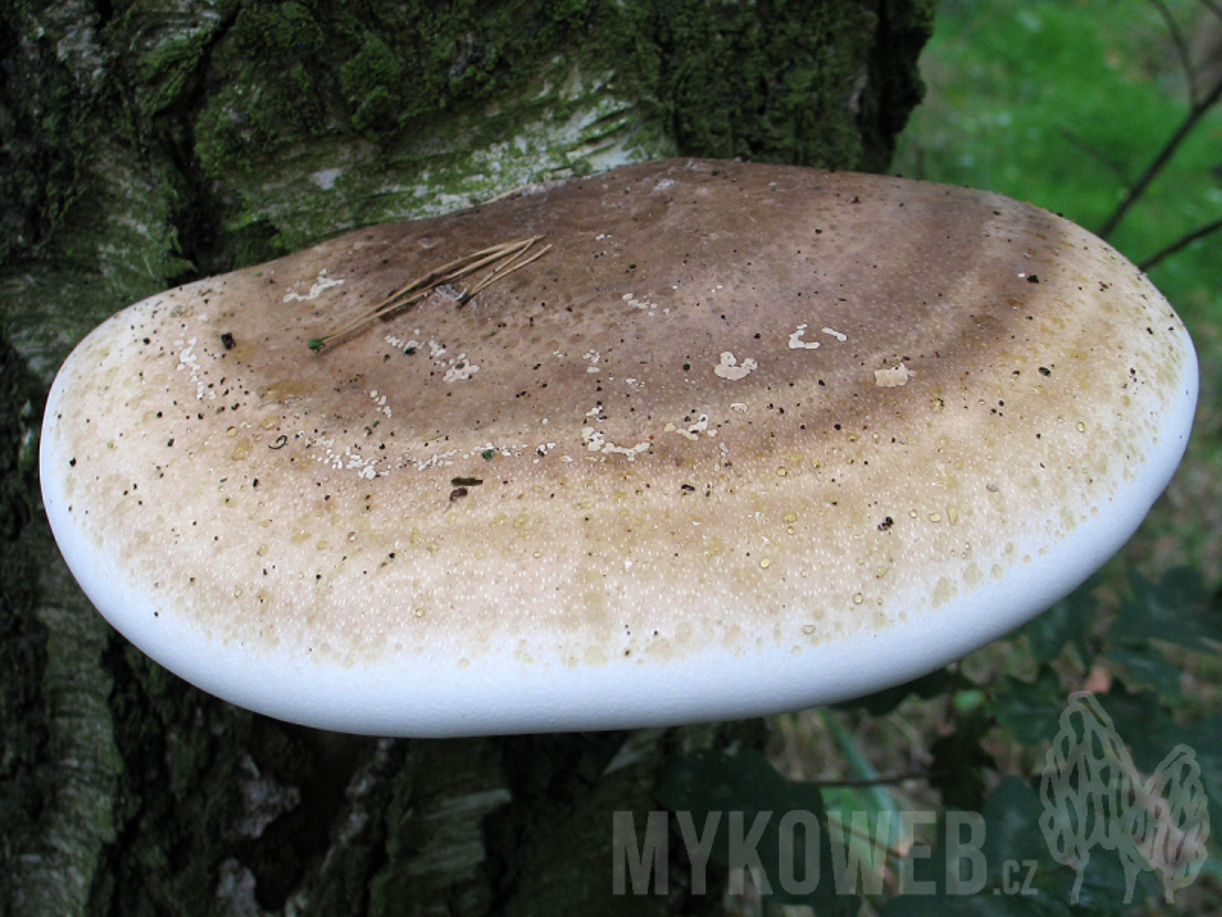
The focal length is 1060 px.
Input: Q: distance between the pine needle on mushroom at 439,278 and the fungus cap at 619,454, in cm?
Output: 5.5 cm
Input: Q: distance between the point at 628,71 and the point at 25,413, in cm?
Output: 13.9 cm
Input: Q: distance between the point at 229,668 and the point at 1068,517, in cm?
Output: 12.0 cm
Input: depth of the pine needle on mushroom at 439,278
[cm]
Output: 18.6 cm
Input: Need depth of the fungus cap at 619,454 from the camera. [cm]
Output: 15.3 cm
